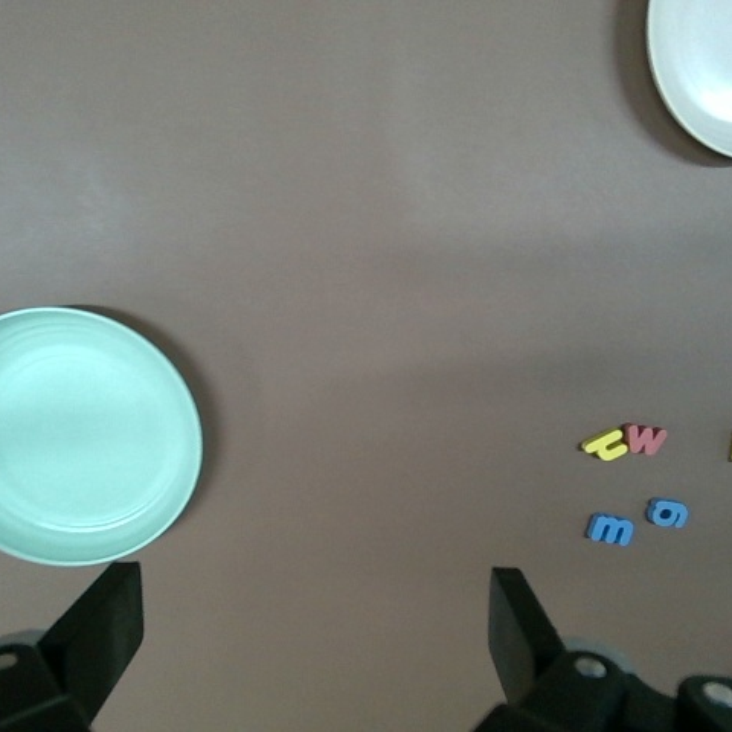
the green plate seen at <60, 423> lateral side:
Left
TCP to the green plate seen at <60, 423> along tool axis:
28 centimetres
